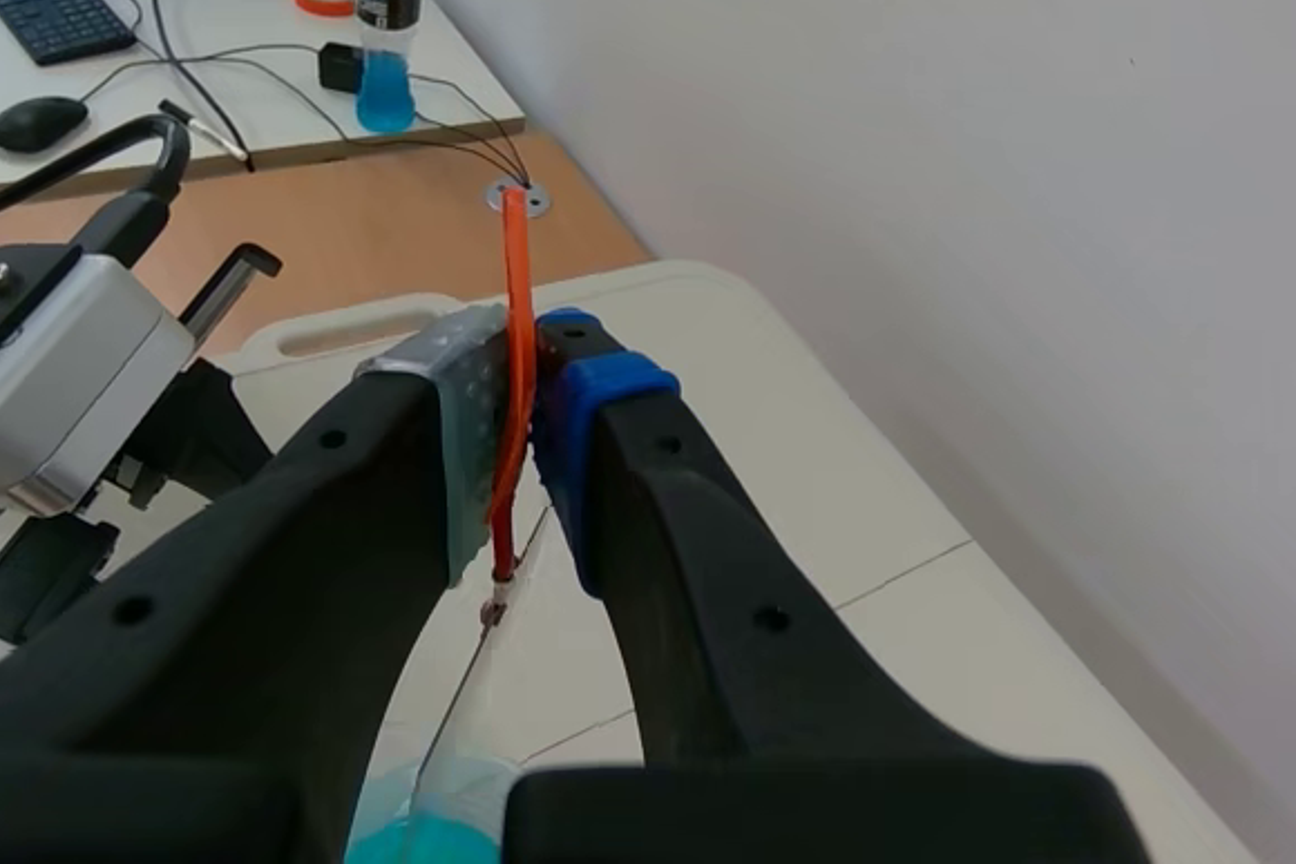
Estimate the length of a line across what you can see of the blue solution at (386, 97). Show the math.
Real span ≈ 9.1 cm
Edge pixels: (386, 52), (386, 132)
Apparent span = 132 − 52 = 80 px
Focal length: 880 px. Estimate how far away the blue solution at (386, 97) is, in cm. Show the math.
Distance from the camera = focal length × real span / apparent span = 880 × 9.1 / 80 = 100.1 cm
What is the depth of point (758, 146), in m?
0.79
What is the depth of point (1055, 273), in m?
0.58
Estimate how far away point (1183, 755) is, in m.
0.58
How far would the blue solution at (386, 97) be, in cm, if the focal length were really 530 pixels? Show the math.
Distance from the camera = focal length × real span / apparent span = 530 × 9.1 / 80 = 60.3 cm
